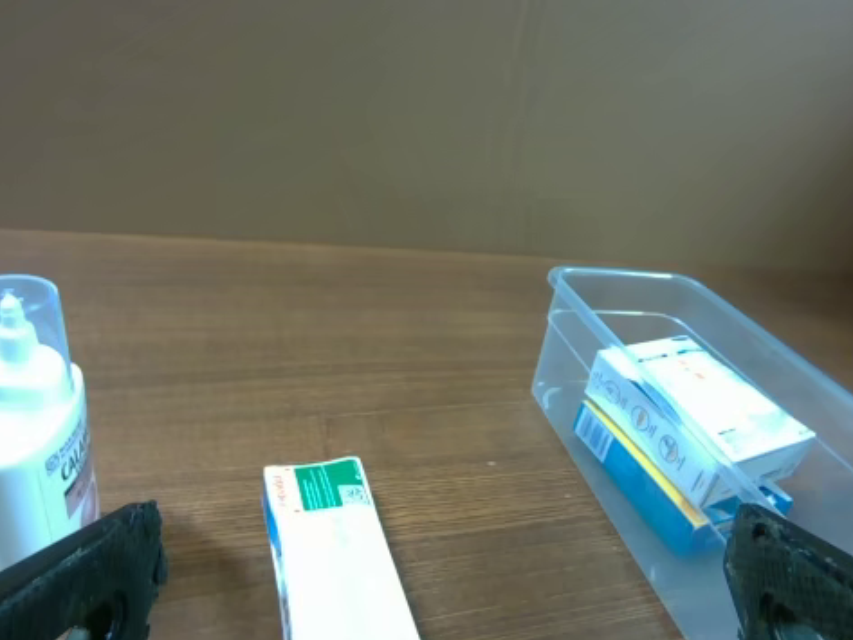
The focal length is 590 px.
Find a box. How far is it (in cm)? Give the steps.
Position in the image: (646, 404)
Endpoints: (601, 352), (765, 478)
Size in pixels = sqrt((765 - 601)**2 + (478 - 352)**2) = 207 px
Real size ~ 11.4 cm
Depth = focal length * real size / size in pixels = 590 * 11.4 / 207 = 32.5 cm
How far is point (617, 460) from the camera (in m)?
0.357
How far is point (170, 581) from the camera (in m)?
0.263
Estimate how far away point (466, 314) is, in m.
0.538
